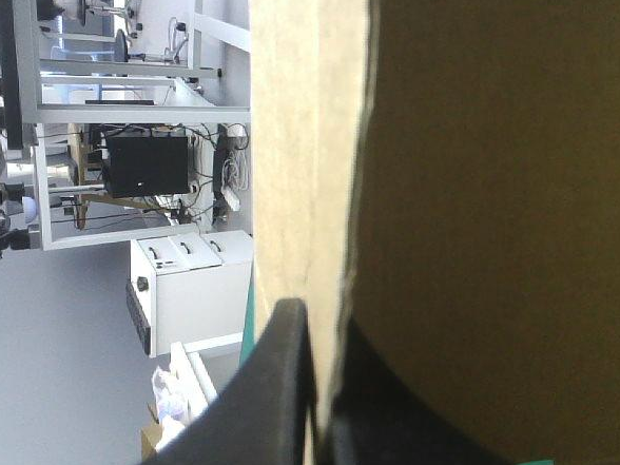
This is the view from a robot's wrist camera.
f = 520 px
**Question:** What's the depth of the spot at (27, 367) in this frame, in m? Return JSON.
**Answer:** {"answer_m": 2.95}

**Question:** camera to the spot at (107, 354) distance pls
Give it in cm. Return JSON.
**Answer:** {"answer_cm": 317}

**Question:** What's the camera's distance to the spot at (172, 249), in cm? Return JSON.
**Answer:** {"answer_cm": 250}

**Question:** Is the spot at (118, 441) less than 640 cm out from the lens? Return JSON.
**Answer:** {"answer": true}

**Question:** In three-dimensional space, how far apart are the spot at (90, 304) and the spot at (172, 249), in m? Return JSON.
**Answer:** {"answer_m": 1.35}

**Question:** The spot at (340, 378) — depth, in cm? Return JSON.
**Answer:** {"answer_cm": 8}

